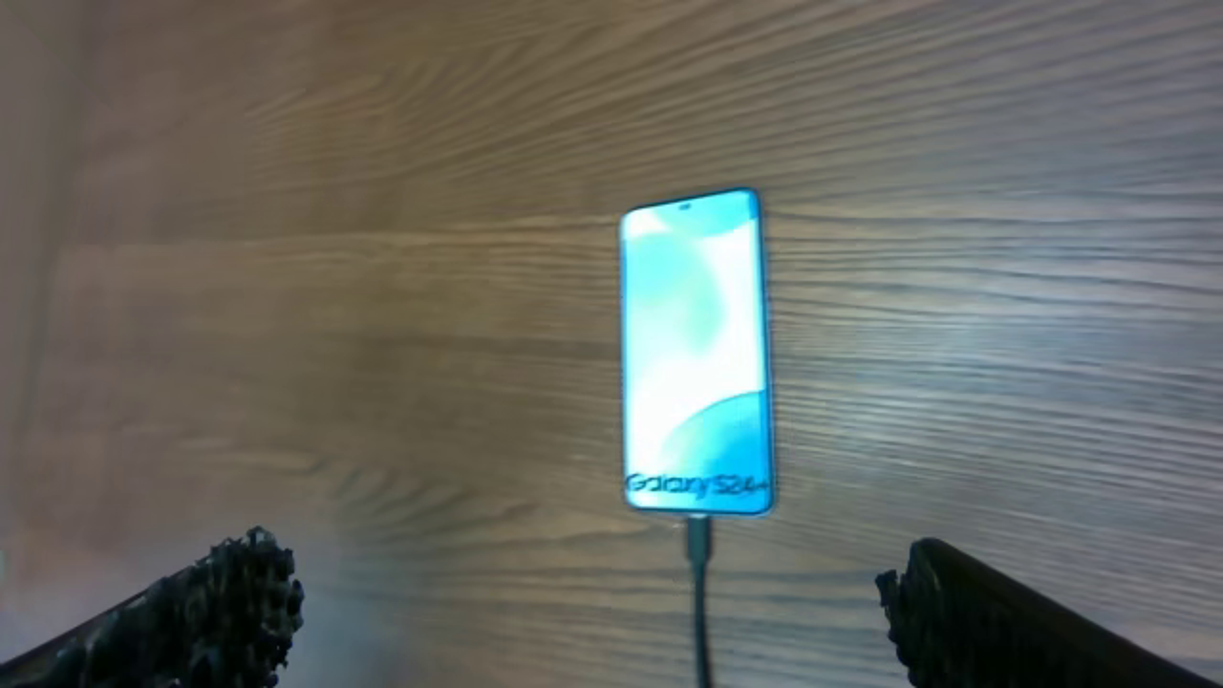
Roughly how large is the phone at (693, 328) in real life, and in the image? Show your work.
True span ≈ 15.8 cm
Opposite edges: (688, 197), (701, 512)
Span in pixels = √((701 - 688)² + (512 - 197)²) = 315 px
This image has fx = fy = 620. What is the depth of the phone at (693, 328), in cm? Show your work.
Distance = focal length · true span / span in pixels = 620 · 15.8 / 315 = 31.1 cm
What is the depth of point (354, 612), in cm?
40.3
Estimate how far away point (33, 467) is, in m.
0.631
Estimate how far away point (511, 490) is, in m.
0.358
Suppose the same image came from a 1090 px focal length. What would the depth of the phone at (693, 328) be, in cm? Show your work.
Distance = focal length · true span / span in pixels = 1090 · 15.8 / 315 = 54.7 cm
